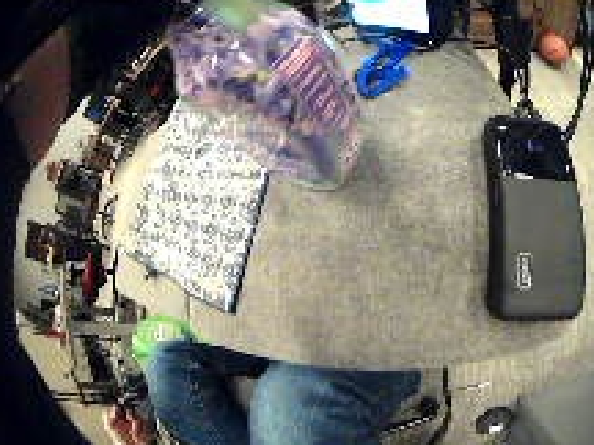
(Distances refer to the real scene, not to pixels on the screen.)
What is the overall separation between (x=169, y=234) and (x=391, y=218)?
27.9 centimetres

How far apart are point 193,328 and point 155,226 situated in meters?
0.16

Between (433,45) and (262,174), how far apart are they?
0.944 feet

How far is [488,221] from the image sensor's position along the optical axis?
122 mm

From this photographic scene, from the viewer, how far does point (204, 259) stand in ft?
0.76

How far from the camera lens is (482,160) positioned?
0.13m

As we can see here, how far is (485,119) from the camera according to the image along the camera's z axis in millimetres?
138

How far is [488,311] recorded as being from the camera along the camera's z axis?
107 mm

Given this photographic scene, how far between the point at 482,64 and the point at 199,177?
0.40 meters

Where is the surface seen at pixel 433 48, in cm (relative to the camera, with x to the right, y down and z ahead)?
(17.1, -24.2, 18.3)

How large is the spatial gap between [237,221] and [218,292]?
0.08 metres

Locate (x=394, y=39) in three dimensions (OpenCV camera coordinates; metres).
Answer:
(0.123, -0.262, 0.206)

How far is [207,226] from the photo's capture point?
0.782 ft

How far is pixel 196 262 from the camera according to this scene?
238 millimetres

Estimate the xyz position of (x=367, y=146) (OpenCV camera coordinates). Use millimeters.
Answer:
(67, -75, 189)

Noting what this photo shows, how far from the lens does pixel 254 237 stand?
22.1cm

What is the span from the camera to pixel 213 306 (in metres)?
0.22
